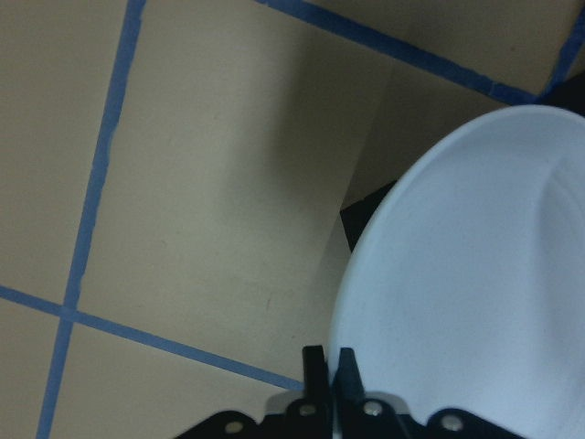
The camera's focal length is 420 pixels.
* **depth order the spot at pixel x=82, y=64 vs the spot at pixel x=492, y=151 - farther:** spot at pixel x=82, y=64
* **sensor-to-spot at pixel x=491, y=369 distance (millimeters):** 235
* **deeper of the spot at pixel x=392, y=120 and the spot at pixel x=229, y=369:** spot at pixel x=229, y=369
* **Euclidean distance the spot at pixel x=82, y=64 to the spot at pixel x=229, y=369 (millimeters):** 222
